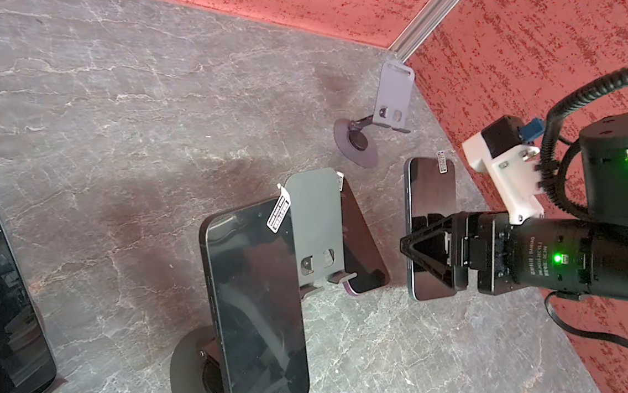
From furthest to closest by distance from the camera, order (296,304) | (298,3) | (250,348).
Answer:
(298,3) → (296,304) → (250,348)

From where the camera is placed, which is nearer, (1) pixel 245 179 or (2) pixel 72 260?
(2) pixel 72 260

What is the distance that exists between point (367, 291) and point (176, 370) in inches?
9.41

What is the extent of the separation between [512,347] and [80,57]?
64.3 centimetres

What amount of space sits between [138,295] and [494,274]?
304 mm

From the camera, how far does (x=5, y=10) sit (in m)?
0.346

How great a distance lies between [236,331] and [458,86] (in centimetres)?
74.8

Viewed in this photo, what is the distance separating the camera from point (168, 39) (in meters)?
0.463

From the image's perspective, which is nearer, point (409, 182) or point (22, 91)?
point (22, 91)

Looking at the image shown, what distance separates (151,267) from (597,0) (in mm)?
751

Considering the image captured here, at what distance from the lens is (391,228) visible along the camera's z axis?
0.532 metres

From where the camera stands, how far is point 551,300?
2.362 feet

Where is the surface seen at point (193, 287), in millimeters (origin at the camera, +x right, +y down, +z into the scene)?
(-109, 76, 319)

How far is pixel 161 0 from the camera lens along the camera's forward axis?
49.2 centimetres

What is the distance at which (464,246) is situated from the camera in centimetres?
35.6

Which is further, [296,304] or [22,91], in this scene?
[22,91]

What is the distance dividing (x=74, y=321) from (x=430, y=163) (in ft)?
1.230

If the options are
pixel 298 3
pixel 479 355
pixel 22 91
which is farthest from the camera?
pixel 298 3

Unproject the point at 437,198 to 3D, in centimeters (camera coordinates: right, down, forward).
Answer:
(13.1, 0.4, 43.9)

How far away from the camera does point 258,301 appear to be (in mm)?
232

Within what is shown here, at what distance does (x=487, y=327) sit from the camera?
546 millimetres

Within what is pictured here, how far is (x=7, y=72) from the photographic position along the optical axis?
314 millimetres

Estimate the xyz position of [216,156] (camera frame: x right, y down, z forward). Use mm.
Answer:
(-111, -41, 412)
